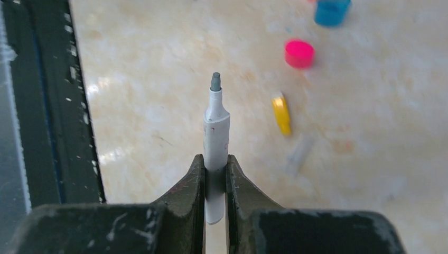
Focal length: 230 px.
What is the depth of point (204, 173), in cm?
10.8
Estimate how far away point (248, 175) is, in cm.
23.3
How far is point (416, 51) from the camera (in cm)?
19.4
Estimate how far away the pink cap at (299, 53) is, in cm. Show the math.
Actual size ≈ 2.4 cm
Edges: (285, 53), (314, 53)
Size in the image = 314 − 285 = 29 px
Distance = focal length × actual size / size in the image = 230 × 2.4 / 29 = 19.0 cm
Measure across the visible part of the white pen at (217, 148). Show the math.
Actual size ≈ 1.2 cm
Edges: (204, 148), (227, 149)
Size in the image = √((227 − 204)² + (149 − 148)²) = 23 px
